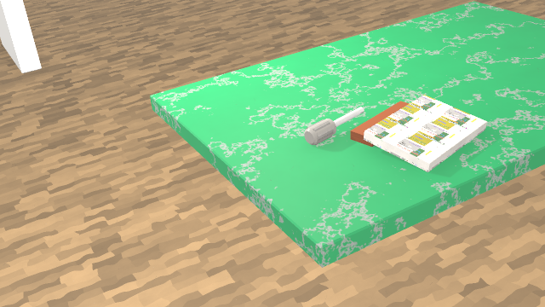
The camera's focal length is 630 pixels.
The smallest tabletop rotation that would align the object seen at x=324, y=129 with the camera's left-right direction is 42 degrees.
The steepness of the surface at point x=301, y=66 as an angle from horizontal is 0 degrees.
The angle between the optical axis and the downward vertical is 61 degrees.
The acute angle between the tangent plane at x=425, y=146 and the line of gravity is 82 degrees.
